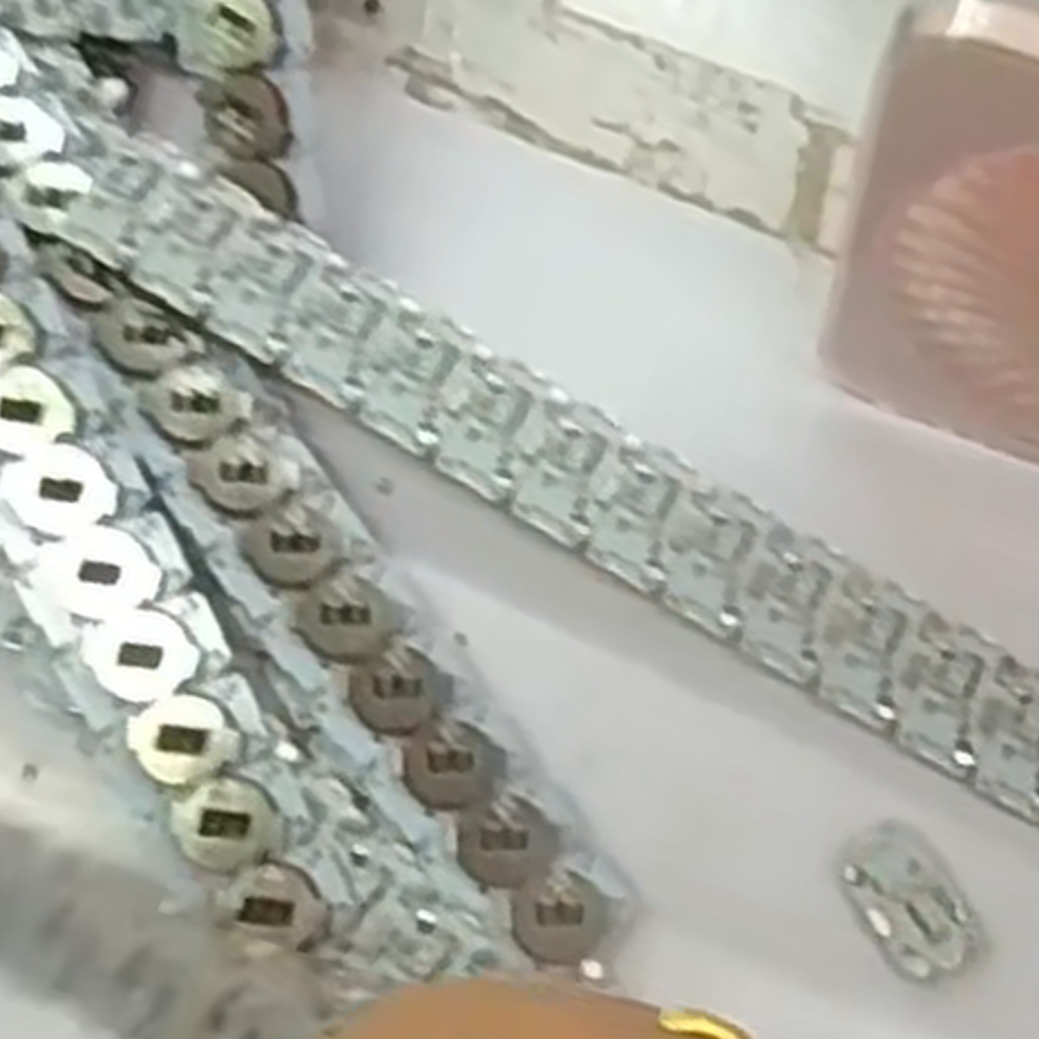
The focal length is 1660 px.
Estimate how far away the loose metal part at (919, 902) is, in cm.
32.9
